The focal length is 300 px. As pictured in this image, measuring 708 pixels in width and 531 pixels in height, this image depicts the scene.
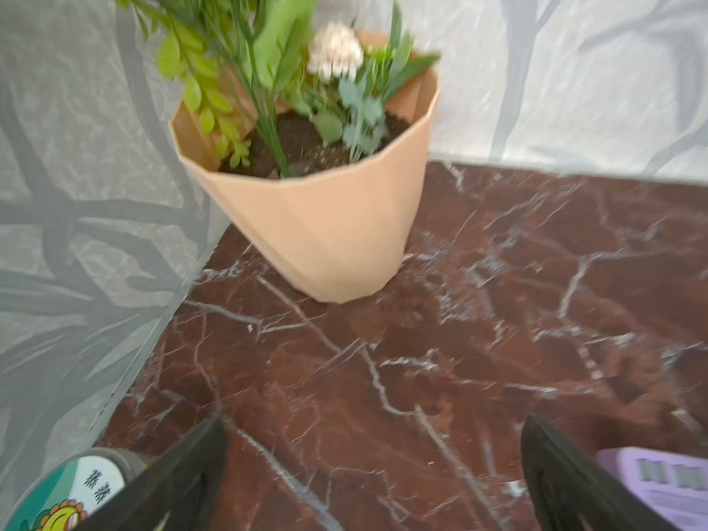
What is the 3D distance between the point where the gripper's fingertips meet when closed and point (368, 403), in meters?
0.192

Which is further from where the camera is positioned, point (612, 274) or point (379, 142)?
point (612, 274)

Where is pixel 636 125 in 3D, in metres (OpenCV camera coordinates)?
(0.361, -0.167, 0.358)

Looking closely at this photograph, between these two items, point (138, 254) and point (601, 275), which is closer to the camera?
point (601, 275)

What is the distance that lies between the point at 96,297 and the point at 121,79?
0.221 meters

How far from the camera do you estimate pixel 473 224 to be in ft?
1.199

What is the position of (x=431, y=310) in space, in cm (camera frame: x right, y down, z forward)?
(8.3, 4.5, 31.3)

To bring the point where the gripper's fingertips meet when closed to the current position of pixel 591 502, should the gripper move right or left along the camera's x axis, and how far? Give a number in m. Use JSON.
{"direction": "right", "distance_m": 0.046}

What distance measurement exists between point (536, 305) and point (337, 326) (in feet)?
0.685

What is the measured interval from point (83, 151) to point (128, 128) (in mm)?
54

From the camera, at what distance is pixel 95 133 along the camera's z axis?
1.039ft

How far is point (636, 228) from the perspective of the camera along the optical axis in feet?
1.079

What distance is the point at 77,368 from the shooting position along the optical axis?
1.097 feet

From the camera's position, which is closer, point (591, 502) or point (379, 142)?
point (591, 502)

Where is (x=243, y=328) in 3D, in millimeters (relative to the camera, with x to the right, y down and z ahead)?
(-121, 65, 335)

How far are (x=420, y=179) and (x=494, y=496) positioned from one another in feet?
0.781

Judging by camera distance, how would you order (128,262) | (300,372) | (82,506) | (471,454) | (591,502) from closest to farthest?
(591,502) → (82,506) → (471,454) → (300,372) → (128,262)

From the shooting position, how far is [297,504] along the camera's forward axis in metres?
0.243

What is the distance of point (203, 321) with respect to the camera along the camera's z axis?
0.347 meters

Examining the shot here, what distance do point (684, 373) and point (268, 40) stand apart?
1.368ft

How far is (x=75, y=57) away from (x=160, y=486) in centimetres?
38.3

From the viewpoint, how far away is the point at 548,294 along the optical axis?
30.3 cm

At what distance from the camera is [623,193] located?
0.358 m

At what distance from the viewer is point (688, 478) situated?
18.9cm

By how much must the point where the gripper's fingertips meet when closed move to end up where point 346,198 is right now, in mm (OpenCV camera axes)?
(-10, -89, 88)

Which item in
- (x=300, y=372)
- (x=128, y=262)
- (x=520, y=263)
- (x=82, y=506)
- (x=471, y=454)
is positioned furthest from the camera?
(x=128, y=262)

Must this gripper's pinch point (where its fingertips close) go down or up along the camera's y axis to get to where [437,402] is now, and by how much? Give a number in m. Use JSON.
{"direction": "down", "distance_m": 0.066}
